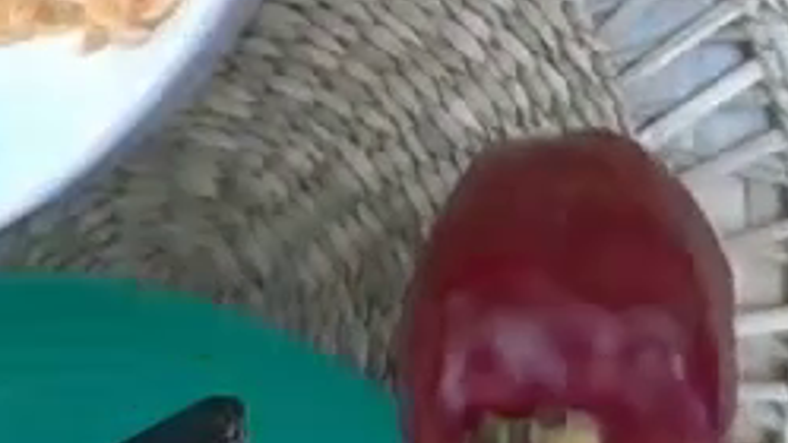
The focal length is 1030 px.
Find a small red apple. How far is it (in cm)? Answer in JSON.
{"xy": [568, 330], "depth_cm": 16.5}
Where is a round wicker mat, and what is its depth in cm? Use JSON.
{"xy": [723, 45], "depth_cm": 23.9}
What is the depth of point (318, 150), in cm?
24.1
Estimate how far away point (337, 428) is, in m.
0.23
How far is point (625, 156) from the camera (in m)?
0.19
